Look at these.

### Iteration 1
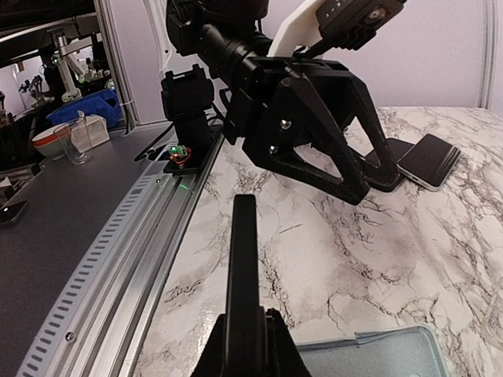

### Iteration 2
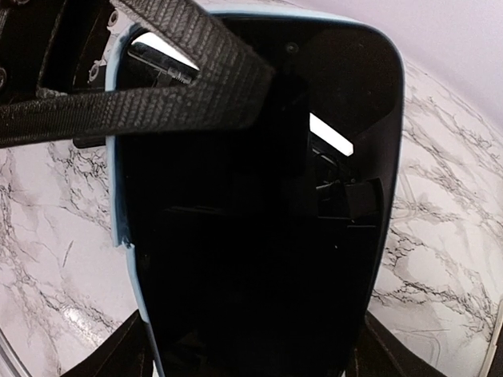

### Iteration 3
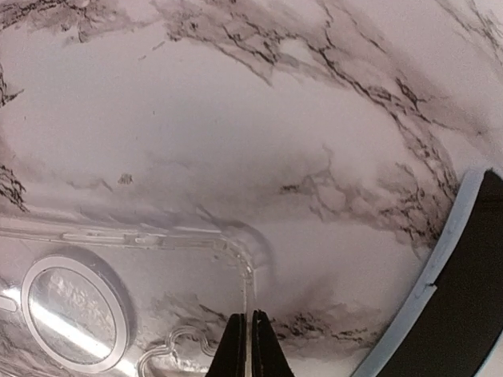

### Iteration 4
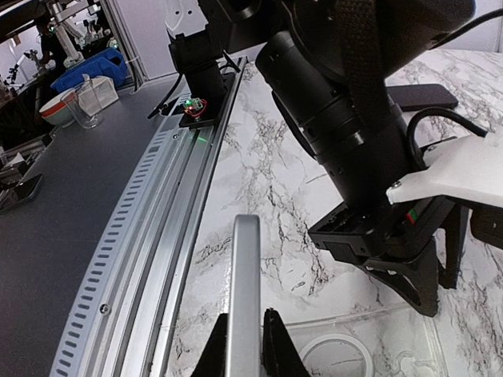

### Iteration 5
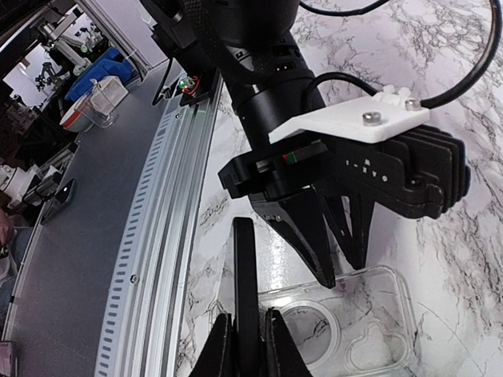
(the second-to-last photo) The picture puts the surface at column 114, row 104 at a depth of 62 cm.
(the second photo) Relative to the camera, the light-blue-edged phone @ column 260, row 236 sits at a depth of 7 cm.
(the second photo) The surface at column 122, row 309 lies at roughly 21 cm from the camera.
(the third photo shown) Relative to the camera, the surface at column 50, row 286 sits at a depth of 10 cm.
